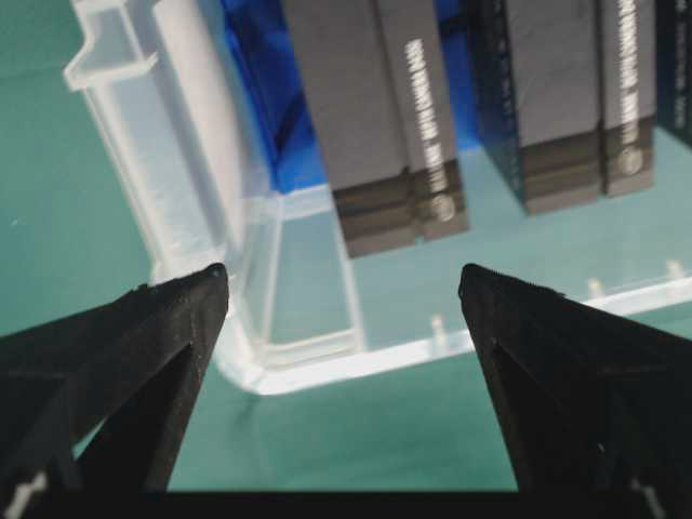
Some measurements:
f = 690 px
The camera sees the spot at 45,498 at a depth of 8.8 cm.
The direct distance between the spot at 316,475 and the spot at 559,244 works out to 29.3 cm.
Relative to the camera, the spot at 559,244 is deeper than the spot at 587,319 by 16.7 cm.
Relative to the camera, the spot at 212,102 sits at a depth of 27.4 cm.
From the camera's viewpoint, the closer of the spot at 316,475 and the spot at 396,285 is the spot at 396,285.
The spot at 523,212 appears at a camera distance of 30.4 cm.
